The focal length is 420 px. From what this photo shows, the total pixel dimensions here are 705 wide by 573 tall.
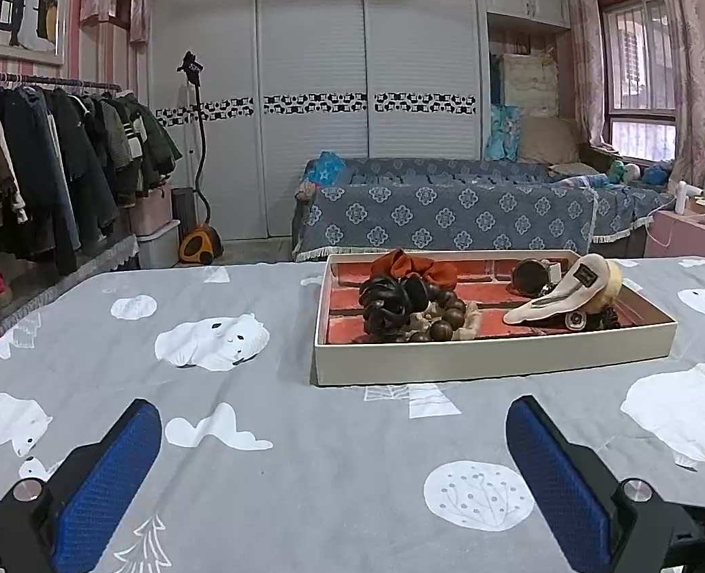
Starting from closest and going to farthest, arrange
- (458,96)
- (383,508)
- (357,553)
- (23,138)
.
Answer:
(357,553) < (383,508) < (23,138) < (458,96)

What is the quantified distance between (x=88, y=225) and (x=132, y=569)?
193.6 centimetres

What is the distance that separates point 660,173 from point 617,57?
134.3cm

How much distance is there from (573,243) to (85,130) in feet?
7.542

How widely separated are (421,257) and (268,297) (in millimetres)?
186

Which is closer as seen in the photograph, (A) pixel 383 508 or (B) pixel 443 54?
(A) pixel 383 508

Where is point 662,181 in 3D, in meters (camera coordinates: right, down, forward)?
(2.187, -0.726, 2.301)

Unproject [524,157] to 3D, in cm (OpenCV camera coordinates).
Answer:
(159.3, -118.0, 351.9)

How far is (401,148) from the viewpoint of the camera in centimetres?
352.4

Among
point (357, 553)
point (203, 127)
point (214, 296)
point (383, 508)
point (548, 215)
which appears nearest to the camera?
point (357, 553)

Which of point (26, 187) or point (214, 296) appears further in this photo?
point (26, 187)

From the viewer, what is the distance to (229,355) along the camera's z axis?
35.5 cm

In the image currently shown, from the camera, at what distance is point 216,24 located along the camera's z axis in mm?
3014

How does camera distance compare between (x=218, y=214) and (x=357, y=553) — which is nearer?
(x=357, y=553)

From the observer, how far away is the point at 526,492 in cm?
20.2

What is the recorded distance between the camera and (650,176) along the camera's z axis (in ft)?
7.913

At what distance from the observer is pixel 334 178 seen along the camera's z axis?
276.1 centimetres

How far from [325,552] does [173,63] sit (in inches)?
154.36

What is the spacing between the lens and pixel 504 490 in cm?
20.5

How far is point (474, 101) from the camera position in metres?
3.391

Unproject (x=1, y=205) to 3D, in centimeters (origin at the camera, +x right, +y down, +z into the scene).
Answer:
(-124.5, -29.1, 109.4)

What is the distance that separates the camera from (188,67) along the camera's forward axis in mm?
2641

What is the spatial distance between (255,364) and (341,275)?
21.5 centimetres
